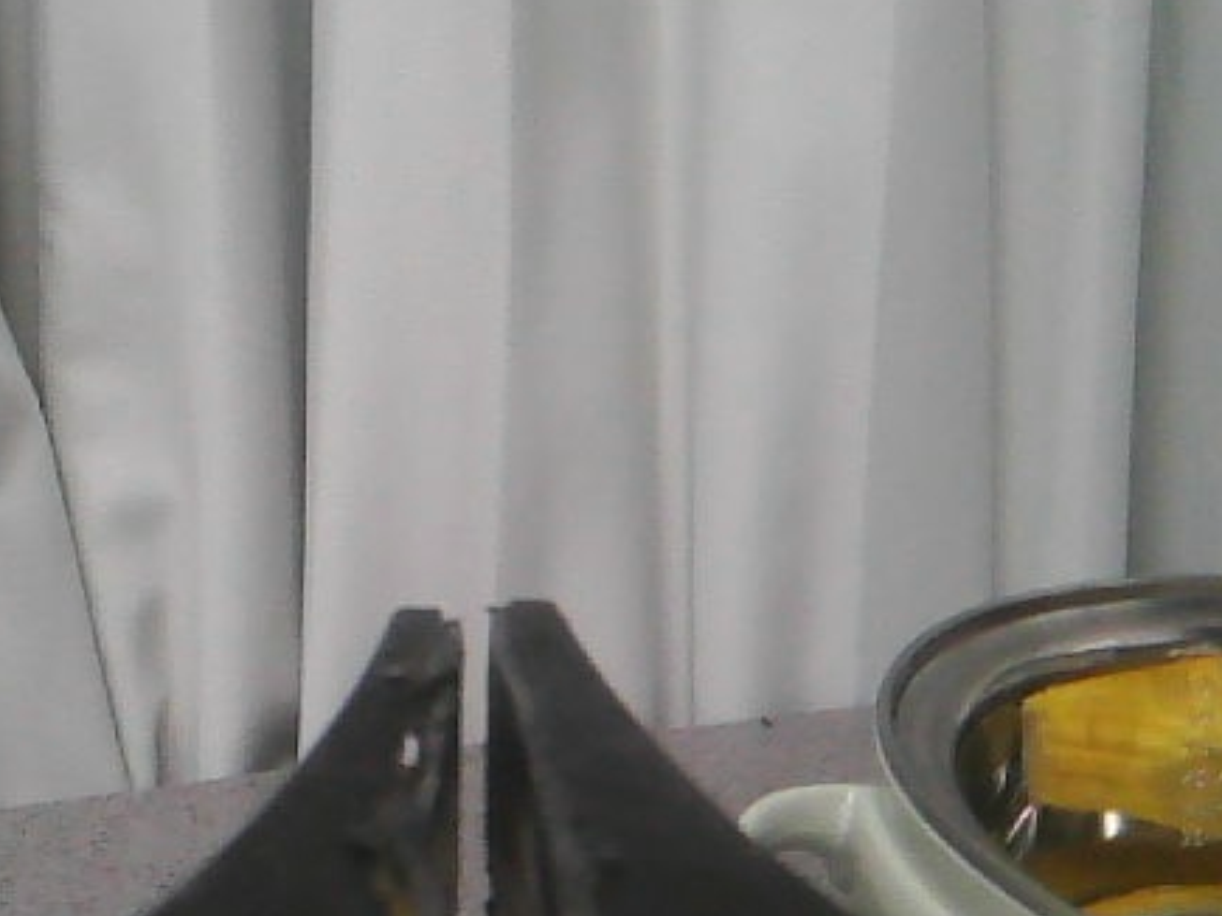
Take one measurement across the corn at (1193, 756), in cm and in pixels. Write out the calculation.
Real size ≈ 5.1 cm
Edge pixels: (1193, 656), (1193, 835)
Size in the image = 835 - 656 = 179 px
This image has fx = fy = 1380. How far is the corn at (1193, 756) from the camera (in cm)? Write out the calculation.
Distance from the camera = focal length · real size / size in the image = 1380 · 5.1 / 179 = 39.3 cm
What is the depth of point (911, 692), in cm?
34.5
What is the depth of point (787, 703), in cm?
65.1
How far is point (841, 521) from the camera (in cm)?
63.0
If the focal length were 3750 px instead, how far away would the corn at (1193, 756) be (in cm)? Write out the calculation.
Distance from the camera = focal length · real size / size in the image = 3750 · 5.1 / 179 = 106.8 cm
